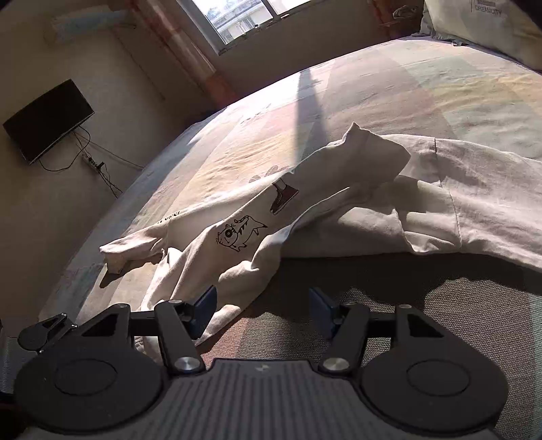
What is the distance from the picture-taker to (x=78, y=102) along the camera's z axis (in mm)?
1397

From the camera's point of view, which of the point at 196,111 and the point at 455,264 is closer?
the point at 455,264

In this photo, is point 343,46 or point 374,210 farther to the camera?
point 343,46

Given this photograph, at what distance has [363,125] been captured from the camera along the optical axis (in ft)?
1.17

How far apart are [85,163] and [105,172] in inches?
7.74

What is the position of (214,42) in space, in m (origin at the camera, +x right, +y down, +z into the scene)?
(-0.491, -1.957, 2.028)

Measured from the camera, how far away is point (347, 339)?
6.8 centimetres

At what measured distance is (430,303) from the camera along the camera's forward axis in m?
0.14

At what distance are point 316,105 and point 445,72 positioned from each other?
0.33 metres

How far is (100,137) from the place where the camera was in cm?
168.0

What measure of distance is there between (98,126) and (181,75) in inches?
42.42

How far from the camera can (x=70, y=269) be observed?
2.779ft

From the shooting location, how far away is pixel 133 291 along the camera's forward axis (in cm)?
38.3

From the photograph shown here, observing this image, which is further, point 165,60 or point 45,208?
point 165,60

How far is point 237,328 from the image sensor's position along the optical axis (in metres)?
0.22

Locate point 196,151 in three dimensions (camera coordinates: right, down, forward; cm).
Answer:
(-22.9, -28.3, 83.3)

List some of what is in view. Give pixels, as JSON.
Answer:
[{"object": "dark flat wall-mounted screen", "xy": [47, 120]}]

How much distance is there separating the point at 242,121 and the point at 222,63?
1879mm
